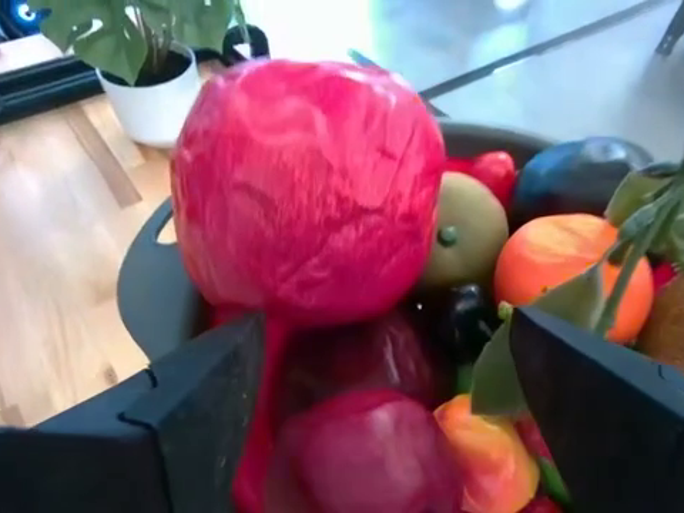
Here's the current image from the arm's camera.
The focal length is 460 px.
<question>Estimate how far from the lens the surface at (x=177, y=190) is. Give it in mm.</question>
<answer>124</answer>
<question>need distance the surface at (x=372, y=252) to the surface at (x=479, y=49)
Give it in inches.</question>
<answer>103.9</answer>
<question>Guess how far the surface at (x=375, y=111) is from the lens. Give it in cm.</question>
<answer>11.3</answer>
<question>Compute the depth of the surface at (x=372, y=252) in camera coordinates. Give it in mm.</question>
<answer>114</answer>
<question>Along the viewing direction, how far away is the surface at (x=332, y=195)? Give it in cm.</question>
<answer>10.8</answer>
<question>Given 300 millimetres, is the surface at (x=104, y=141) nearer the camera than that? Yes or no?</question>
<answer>no</answer>
